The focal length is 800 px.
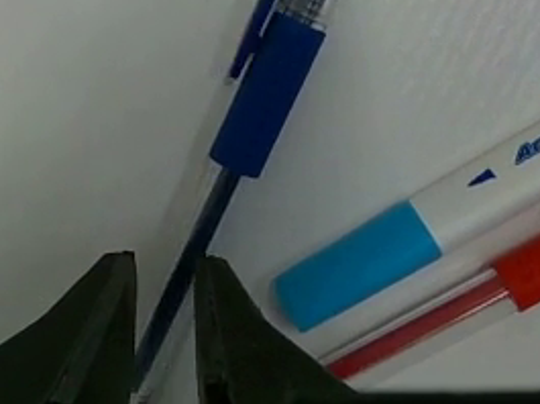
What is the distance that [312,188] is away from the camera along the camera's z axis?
15.5 cm

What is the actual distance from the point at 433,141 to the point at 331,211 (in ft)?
0.076

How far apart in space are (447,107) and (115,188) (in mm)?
65

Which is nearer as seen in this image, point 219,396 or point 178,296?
point 219,396

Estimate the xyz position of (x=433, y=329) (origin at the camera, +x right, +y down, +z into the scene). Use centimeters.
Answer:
(3.1, 2.5, 16.0)

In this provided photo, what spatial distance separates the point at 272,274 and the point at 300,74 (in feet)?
0.131

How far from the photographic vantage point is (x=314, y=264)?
15.4cm

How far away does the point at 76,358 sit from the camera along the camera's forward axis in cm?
9.3

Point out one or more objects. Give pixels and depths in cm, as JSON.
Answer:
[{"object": "blue-capped marker", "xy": [361, 264], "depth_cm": 15.2}, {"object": "blue pen", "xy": [280, 54], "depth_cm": 14.3}]

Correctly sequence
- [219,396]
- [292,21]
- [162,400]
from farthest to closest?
[162,400], [292,21], [219,396]

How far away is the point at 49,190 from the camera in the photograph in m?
0.153

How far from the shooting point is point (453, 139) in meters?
0.153

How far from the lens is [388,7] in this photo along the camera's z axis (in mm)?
147

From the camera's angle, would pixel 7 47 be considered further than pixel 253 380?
Yes

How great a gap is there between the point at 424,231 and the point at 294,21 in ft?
0.148

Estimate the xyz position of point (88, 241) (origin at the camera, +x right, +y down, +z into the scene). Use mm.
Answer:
(-36, 8, 156)

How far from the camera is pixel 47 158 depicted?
0.152 metres

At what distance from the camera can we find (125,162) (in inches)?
6.00
